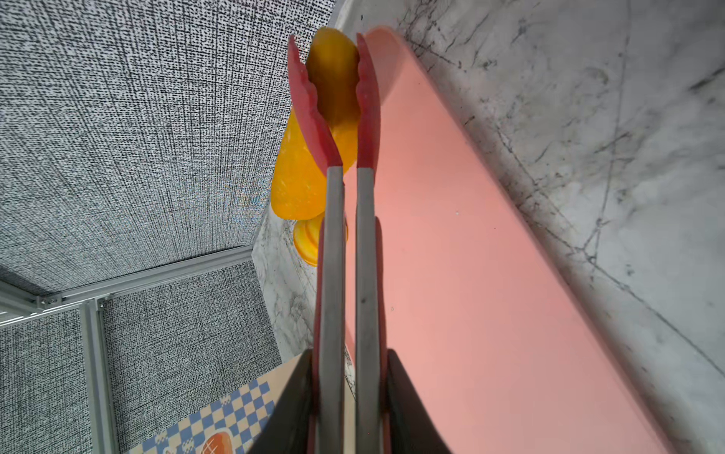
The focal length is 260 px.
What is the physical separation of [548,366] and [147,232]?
0.69 m

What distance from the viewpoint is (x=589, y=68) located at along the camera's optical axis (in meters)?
0.12

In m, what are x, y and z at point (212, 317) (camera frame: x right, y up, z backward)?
(-0.444, -0.248, -0.749)

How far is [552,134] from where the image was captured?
13.8 centimetres

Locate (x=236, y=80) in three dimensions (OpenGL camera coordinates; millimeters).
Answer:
(-165, 180, -322)

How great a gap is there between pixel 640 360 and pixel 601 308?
2.4 centimetres

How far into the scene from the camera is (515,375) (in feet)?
0.59

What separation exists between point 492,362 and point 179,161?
486 millimetres

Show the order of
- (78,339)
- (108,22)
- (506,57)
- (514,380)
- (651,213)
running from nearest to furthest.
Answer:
1. (651,213)
2. (506,57)
3. (514,380)
4. (108,22)
5. (78,339)

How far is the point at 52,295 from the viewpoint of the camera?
1.886ft

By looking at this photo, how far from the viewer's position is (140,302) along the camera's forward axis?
2.234 ft

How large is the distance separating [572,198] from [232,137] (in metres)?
0.43

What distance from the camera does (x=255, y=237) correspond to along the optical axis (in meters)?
0.74

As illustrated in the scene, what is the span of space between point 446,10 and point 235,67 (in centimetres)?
26.0

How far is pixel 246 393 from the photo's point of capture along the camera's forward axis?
0.34 m

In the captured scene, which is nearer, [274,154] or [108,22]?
[108,22]

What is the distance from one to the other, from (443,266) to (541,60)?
0.440 ft

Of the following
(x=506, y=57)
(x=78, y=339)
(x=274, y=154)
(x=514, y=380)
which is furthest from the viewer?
(x=78, y=339)

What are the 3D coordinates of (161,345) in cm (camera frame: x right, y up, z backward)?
(-53.8, -29.5, -67.1)

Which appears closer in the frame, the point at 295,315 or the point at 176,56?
the point at 176,56

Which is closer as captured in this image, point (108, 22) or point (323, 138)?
point (323, 138)

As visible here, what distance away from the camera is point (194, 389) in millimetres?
672

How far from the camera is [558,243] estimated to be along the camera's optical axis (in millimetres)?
147
